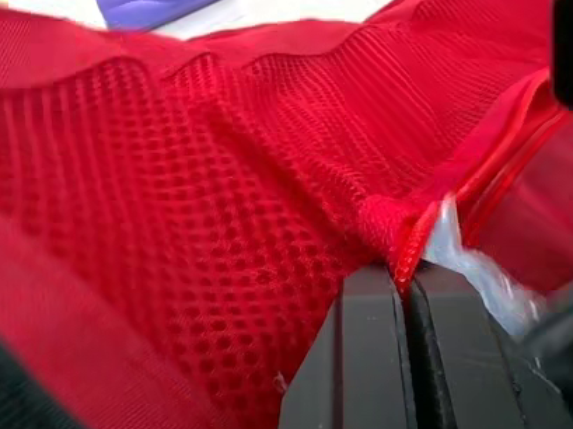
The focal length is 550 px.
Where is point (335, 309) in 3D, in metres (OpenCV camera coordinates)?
(0.007, 0.013, 0.076)

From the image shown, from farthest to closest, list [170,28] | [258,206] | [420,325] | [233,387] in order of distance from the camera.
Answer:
[170,28] → [258,206] → [233,387] → [420,325]

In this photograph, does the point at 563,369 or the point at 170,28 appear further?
the point at 170,28

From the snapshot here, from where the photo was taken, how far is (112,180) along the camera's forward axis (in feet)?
0.395

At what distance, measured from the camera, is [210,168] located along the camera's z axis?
4.92 inches

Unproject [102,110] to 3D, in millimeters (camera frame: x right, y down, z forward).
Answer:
(-43, -25, 135)

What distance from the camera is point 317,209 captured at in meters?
0.118

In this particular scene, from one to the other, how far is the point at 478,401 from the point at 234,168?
8.0cm

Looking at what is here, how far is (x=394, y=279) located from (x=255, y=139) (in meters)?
0.061

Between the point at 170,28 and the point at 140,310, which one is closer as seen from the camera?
the point at 140,310

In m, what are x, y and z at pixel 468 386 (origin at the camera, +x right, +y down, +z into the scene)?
(0.021, 0.019, 0.060)

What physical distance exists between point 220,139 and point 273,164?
0.015 meters

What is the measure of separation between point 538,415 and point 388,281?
2.9cm

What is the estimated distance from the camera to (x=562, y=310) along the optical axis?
0.273 feet

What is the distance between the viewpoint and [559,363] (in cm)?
8.1

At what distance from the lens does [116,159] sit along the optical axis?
126 millimetres

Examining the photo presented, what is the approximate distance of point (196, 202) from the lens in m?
0.118

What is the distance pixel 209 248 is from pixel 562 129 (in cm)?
13.4

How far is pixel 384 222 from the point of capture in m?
0.093

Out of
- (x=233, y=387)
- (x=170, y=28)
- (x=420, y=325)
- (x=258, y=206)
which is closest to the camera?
(x=420, y=325)

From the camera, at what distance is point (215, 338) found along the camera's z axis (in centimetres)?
9.7

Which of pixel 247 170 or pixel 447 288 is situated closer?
pixel 447 288
